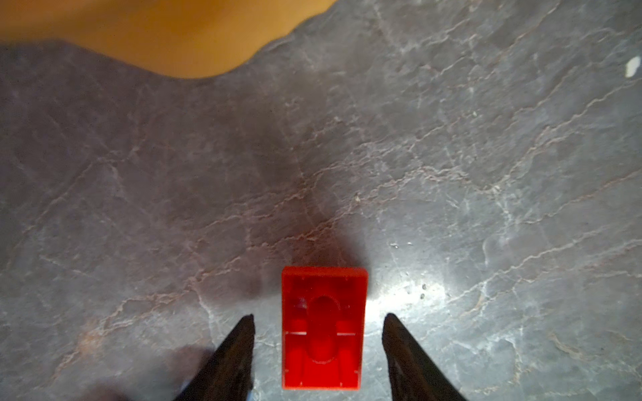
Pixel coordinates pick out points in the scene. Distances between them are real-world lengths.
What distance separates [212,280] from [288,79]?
9.3cm

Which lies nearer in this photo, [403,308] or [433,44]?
[433,44]

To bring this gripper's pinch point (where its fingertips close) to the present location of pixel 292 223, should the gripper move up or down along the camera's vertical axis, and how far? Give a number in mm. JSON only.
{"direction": "up", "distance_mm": 40}

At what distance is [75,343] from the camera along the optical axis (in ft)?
0.373

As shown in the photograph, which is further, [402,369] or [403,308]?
[403,308]

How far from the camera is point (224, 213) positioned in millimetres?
103

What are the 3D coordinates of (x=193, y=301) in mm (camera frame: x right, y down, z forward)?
(-61, 47, 110)

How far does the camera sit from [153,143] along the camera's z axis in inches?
3.82

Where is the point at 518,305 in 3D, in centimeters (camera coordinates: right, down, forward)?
(10.0, 5.0, 11.2)

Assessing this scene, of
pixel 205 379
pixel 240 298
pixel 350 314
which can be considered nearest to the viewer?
pixel 205 379

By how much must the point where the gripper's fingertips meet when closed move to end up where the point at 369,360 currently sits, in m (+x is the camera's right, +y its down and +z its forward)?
(0.027, 0.028, 0.023)

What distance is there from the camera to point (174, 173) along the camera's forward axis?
99 mm

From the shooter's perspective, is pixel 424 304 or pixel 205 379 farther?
pixel 424 304

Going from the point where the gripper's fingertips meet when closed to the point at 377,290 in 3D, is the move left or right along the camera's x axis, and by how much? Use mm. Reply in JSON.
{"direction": "right", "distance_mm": 29}

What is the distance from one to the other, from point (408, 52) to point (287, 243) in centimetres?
9.2

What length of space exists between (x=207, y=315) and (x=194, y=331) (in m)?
0.011

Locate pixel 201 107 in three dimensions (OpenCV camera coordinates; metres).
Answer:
(-0.049, -0.036, 0.095)

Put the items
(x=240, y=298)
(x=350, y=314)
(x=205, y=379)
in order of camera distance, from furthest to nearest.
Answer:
(x=240, y=298), (x=350, y=314), (x=205, y=379)

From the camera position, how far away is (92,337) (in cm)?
11.3

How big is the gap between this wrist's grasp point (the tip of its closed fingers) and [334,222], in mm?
43

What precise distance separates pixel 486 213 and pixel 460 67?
0.200ft

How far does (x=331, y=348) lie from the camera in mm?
90

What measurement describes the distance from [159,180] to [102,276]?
54 millimetres

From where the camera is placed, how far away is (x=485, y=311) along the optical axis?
0.370 feet

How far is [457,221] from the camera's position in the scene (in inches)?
4.11

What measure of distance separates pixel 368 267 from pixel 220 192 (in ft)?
0.249

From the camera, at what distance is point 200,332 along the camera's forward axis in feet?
0.371
